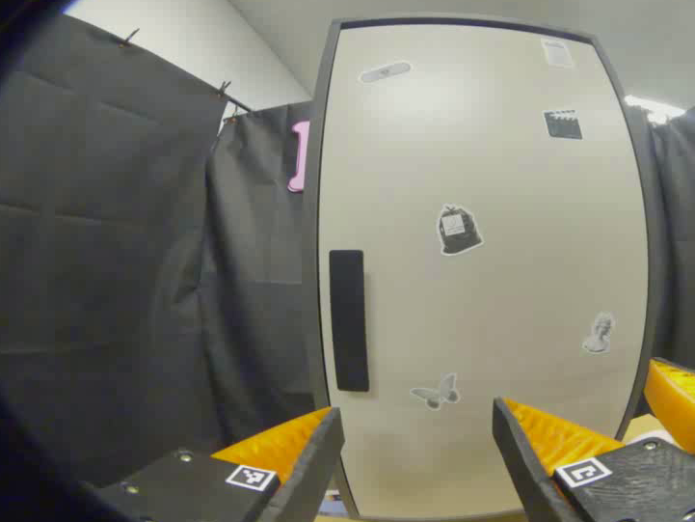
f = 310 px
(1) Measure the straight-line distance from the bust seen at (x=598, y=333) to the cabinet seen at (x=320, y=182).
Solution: Best guess: 0.356 m.
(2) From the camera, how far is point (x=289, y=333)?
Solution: 0.988 m from the camera.
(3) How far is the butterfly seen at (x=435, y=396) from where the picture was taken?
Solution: Around 0.282 m.
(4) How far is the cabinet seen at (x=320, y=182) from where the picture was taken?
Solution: About 0.304 m.
